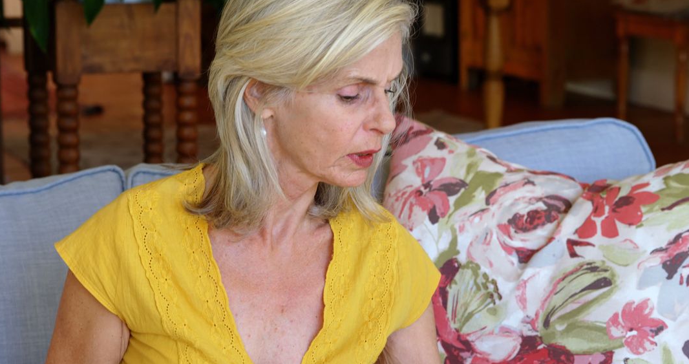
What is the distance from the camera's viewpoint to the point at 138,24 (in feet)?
8.54

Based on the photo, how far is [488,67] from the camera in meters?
4.06

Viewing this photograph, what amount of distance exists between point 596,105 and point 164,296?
5.04 metres

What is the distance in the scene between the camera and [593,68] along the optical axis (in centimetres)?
615

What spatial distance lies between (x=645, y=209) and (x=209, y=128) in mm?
4267

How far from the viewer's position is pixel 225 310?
131cm

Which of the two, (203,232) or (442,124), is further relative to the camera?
(442,124)

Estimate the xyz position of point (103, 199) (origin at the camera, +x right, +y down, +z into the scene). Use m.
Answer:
(-0.40, 0.03, 1.62)

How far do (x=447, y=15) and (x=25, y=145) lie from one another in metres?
3.12

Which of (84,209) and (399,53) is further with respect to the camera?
(84,209)

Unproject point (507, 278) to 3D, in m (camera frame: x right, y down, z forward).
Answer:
(0.25, 0.15, 1.50)

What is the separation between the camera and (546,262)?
1.48 metres

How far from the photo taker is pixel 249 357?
4.31 feet

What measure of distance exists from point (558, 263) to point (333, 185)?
365 mm

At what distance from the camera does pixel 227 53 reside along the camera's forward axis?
1.25 meters

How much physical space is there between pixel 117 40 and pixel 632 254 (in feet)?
5.30

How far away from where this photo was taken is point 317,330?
4.51 feet

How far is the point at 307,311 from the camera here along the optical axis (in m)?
1.38

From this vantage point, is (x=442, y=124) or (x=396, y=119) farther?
(x=442, y=124)

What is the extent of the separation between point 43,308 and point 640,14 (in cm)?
413

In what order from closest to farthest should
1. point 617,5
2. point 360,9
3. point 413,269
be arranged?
1. point 360,9
2. point 413,269
3. point 617,5

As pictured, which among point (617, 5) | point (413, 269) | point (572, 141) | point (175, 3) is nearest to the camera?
point (413, 269)

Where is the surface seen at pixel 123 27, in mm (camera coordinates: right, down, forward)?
(-583, -407, 2586)
